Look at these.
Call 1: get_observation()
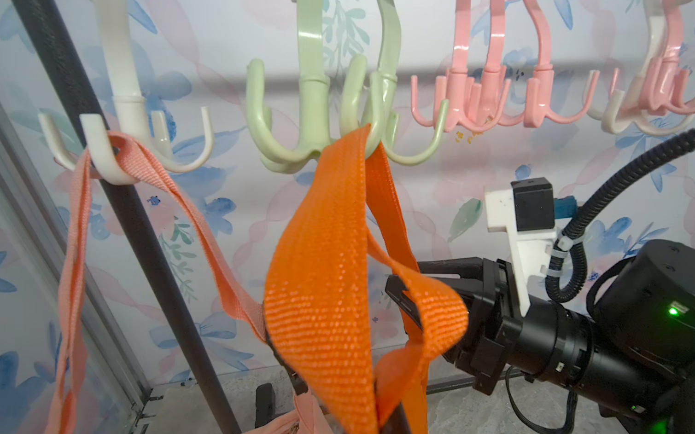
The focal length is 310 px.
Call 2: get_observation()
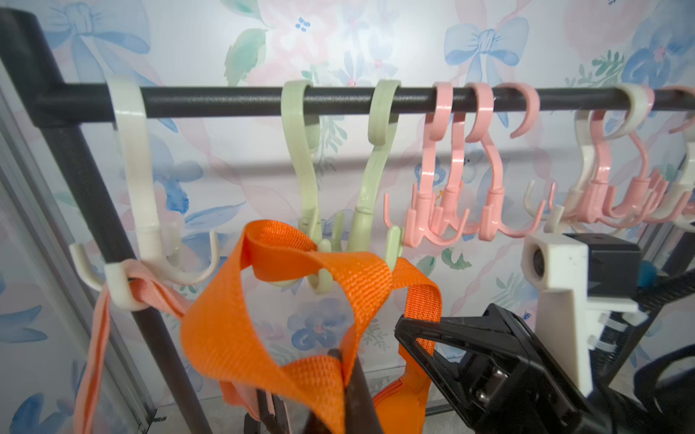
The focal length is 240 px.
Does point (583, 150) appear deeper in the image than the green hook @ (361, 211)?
Yes
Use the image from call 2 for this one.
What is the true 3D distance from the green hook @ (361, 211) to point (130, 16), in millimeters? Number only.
374
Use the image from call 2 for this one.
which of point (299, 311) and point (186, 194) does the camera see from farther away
point (299, 311)
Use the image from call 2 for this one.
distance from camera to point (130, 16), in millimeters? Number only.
297
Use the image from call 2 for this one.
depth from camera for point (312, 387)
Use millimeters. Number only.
69
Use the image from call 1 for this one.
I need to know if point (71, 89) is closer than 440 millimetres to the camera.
Yes
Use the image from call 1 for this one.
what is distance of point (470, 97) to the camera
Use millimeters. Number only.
217
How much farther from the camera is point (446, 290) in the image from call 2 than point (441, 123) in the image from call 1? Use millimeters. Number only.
356
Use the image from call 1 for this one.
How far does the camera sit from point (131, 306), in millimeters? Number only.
543
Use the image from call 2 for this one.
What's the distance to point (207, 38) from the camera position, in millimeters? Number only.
320
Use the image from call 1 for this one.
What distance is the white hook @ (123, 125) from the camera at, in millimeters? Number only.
186
